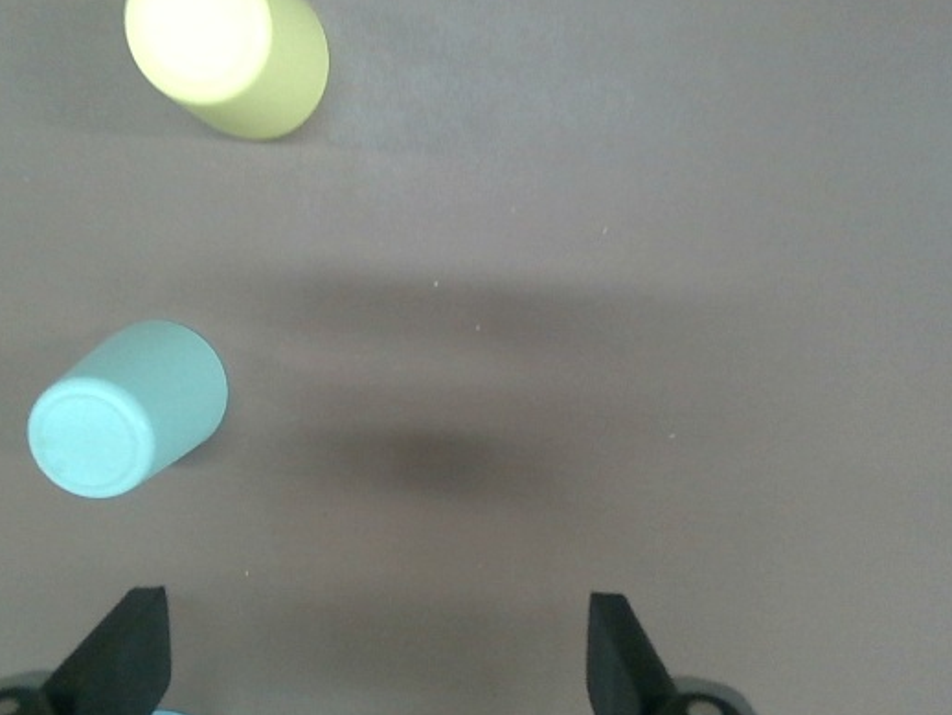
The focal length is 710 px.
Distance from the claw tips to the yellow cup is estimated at 21.8 centimetres.
